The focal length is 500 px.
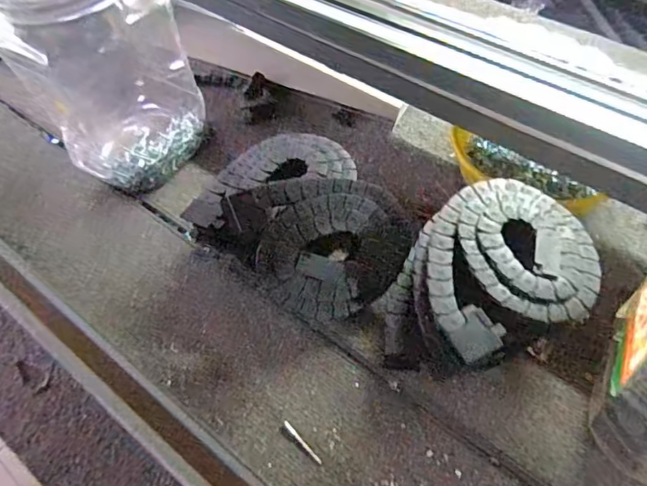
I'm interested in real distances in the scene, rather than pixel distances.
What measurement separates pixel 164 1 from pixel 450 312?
432 mm

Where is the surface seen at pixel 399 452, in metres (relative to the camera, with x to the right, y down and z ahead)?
(0.067, 0.182, 0.421)

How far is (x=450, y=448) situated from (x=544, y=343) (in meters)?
0.14

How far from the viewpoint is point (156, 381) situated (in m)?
0.49

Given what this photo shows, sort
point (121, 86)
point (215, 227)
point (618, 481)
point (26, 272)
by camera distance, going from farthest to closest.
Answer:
point (121, 86), point (215, 227), point (26, 272), point (618, 481)

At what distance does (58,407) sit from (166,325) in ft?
0.40

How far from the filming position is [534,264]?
0.40 m

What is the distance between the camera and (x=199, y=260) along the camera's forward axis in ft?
1.86

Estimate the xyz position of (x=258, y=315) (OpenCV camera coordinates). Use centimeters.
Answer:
(-6.5, 7.6, 51.7)

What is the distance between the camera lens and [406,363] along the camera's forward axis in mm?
462

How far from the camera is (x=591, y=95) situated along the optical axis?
51.3 centimetres

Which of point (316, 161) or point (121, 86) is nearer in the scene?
point (316, 161)

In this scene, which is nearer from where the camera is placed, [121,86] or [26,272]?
[26,272]

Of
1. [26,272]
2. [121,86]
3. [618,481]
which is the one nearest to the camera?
[618,481]

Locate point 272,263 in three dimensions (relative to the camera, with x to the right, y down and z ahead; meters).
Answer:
(-0.046, 0.020, 0.470)

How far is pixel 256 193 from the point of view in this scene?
468mm

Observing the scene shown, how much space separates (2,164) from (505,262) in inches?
27.01

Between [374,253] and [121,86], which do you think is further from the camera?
[121,86]

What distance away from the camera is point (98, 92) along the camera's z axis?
2.247 feet

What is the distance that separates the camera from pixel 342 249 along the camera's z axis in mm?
469

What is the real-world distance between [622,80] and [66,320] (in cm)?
56.9

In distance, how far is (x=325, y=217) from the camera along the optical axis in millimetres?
467

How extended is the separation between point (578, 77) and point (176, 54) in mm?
445
